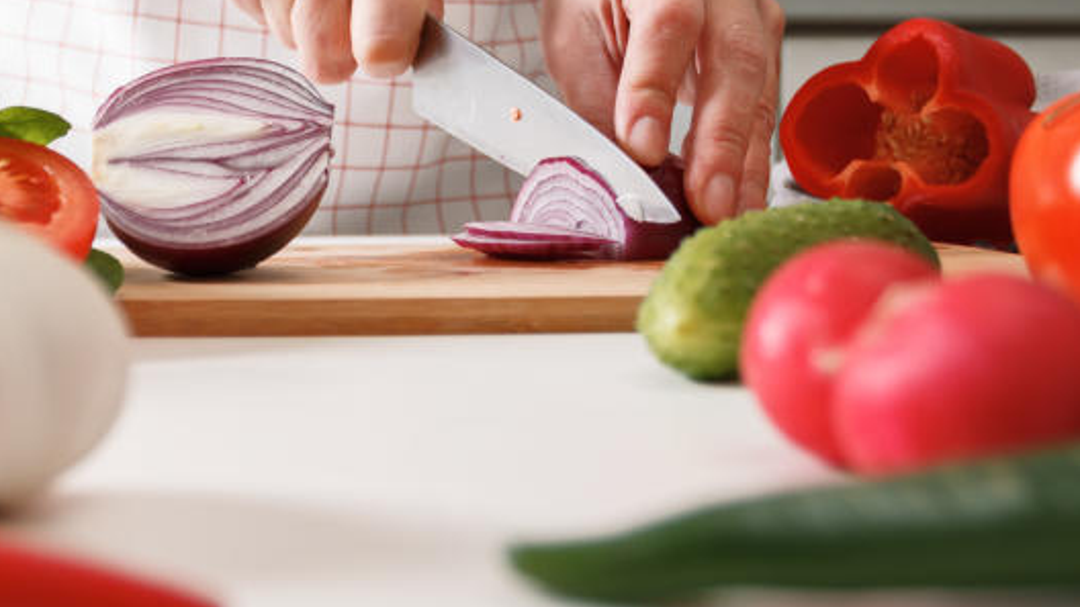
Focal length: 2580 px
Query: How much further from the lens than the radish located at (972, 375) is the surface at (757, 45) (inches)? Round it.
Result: 16 inches
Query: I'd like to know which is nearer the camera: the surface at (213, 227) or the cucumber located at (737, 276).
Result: the cucumber located at (737, 276)
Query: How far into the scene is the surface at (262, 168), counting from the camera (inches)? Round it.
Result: 31 inches
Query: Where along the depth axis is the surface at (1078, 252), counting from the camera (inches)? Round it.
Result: 24 inches
